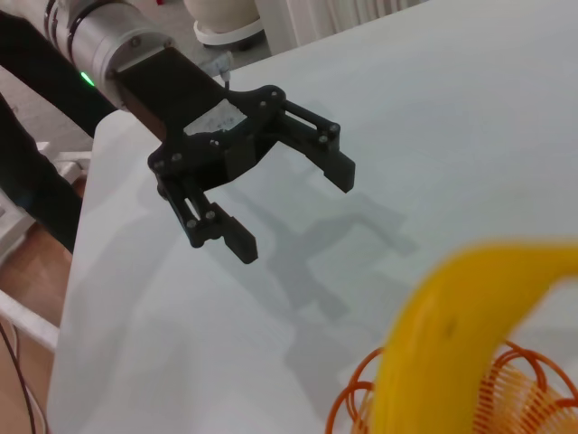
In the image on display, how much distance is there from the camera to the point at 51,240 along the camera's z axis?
179.1cm

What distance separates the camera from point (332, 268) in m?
0.385

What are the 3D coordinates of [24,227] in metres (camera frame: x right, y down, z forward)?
(-0.913, 0.031, 1.867)

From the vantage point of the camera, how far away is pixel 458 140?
44.4 cm

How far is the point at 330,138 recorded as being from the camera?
34.2cm

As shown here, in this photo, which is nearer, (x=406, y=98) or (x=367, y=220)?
(x=367, y=220)

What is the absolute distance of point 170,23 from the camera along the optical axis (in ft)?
8.828

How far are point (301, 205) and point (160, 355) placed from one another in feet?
0.516

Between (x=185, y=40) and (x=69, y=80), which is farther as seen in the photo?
(x=185, y=40)

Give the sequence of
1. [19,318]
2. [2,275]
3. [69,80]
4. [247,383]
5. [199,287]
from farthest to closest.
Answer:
[2,275], [19,318], [69,80], [199,287], [247,383]

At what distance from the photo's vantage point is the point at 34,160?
125.3cm

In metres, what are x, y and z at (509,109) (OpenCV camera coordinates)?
(0.177, -0.089, 0.453)

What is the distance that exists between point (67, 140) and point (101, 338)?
1974 mm

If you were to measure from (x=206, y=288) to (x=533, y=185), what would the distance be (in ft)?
0.805

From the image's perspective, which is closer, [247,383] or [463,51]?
[247,383]

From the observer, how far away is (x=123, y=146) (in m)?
0.595

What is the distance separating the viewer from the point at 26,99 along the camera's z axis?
261.0cm

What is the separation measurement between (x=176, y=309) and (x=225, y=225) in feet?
0.382

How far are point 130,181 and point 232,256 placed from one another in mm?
177

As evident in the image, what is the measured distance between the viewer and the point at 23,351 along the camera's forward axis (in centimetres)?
148.8

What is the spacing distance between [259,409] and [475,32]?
429 mm

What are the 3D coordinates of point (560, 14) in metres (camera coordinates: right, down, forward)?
(0.257, -0.197, 0.535)

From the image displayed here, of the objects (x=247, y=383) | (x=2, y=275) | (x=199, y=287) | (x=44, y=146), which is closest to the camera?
(x=247, y=383)
